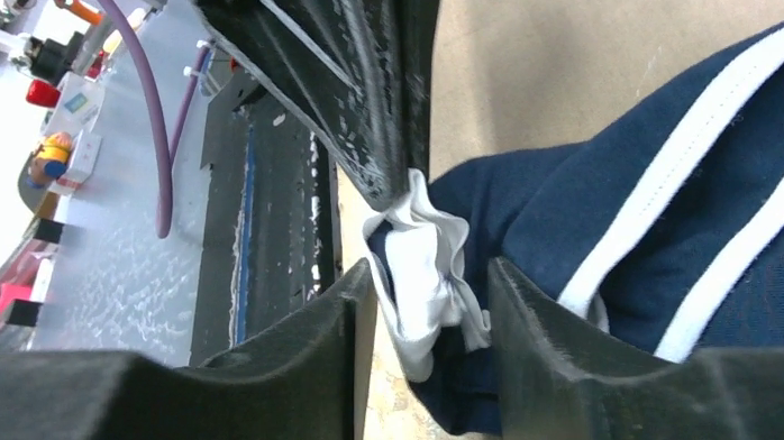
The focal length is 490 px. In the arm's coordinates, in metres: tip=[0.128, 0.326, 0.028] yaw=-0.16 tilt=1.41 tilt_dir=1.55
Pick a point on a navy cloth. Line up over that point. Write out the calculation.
Navy cloth: pixel (536, 198)
Spot straight below the gripper: (433, 266)
Error right in the picture ≈ 0.038 m
Error up in the picture ≈ 0.010 m
Picture right, in the arm's axes = (cos(yaw), sin(yaw)) = (cos(-0.16), sin(-0.16)) = (0.987, -0.159)
Picture up, in the arm's axes = (-sin(yaw), cos(yaw)) = (0.159, 0.987)
Move = error right × picture right + error up × picture up = 0.038 × (0.987, -0.159) + 0.010 × (0.159, 0.987) = (0.039, 0.004) m
Goal = tip + move = (0.128, 0.326) + (0.039, 0.004) = (0.167, 0.330) m
Distance to move = √(0.039² + 0.004²) = 0.039 m
Lined up to begin with (within 0.02 m)? 0.039 ≥ 0.02, so no
